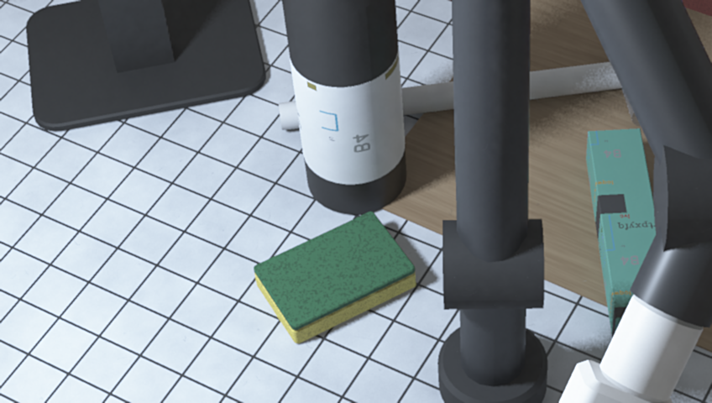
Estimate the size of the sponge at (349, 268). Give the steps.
True size: about 11.7 cm
Endpoints: (271, 307), (398, 245)
Apparent size = sqrt((398 - 271)^2 + (307 - 245)^2) = 141 px
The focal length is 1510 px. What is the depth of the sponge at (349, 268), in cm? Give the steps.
Distance from the camera = focal length * true size / apparent size = 1510 * 11.7 / 141 = 125.3 cm
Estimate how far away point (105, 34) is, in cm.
146.0
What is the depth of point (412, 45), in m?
1.435
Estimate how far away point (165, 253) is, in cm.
128.9
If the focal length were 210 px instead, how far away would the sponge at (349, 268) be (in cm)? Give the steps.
Distance from the camera = focal length * true size / apparent size = 210 * 11.7 / 141 = 17.4 cm
